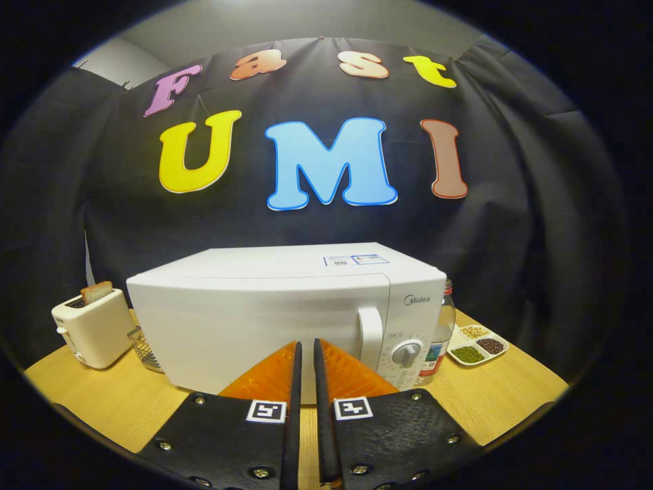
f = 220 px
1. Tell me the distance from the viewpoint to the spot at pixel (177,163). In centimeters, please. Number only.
54.0
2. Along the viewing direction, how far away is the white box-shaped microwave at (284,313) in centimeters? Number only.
20.9
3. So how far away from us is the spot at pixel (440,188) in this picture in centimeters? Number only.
57.1
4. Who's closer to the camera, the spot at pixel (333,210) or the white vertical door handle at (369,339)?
white vertical door handle at (369,339)
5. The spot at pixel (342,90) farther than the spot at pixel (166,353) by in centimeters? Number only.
32.5
